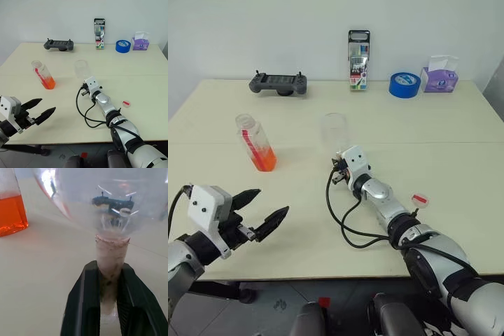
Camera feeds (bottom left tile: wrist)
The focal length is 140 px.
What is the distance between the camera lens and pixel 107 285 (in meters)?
0.08

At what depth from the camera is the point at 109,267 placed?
7.1 cm

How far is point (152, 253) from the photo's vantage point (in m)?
0.19

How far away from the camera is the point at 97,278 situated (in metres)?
0.07

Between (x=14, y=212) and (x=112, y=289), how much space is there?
20.2cm

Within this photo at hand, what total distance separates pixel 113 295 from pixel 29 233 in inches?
7.98

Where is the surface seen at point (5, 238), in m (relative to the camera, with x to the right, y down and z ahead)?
(-0.128, -0.022, 0.227)

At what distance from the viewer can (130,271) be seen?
0.07m

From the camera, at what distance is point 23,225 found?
234mm

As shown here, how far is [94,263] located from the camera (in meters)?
0.08

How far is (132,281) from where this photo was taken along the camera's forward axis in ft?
0.22

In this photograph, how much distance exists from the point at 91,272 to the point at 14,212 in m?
0.20

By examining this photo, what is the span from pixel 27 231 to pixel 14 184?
2.96 inches

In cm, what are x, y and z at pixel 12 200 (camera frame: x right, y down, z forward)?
(-10.6, -7.6, 20.6)

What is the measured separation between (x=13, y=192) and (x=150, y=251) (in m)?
0.21

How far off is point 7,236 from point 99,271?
20.9 cm

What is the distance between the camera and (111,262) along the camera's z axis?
0.07 meters

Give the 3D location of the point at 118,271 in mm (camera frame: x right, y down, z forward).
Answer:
(19, 11, 73)
